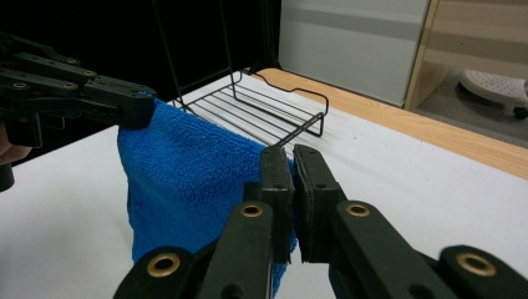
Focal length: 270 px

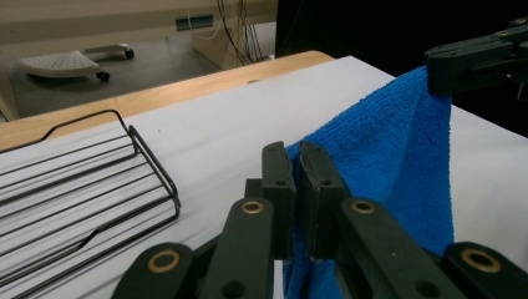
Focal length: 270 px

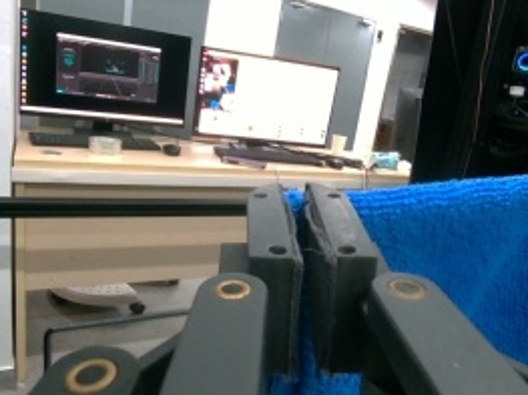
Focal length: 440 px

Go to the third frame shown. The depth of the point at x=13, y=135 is 123 centimeters.
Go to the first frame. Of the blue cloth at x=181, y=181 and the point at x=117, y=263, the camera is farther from the point at x=117, y=263.
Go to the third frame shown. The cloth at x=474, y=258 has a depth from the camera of 16 centimeters.
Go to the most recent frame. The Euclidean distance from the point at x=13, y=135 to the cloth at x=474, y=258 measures 136 centimeters.
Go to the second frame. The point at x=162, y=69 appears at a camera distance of 179 centimeters.
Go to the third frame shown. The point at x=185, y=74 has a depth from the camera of 172 centimeters.
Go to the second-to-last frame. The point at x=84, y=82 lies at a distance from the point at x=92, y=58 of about 31 centimeters.
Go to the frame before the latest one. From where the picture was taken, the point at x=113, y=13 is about 117 centimeters away.
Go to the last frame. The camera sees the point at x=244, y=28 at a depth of 480 centimeters.
